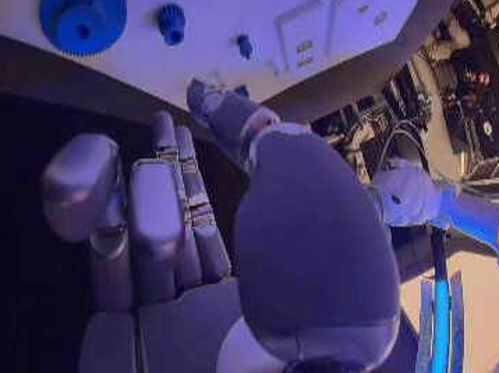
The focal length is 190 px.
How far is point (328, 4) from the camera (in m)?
0.157
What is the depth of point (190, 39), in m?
0.158
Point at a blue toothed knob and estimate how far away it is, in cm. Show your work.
Pixel: (170, 20)
Opposite edges: (170, 4), (170, 45)
Apparent size = 45 - 4 = 41 px
Real size ~ 2.7 cm
Distance = focal length * real size / apparent size = 190 * 2.7 / 41 = 12.5 cm
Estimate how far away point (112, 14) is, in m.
0.086
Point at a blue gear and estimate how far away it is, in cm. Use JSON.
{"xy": [82, 22], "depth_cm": 7.7}
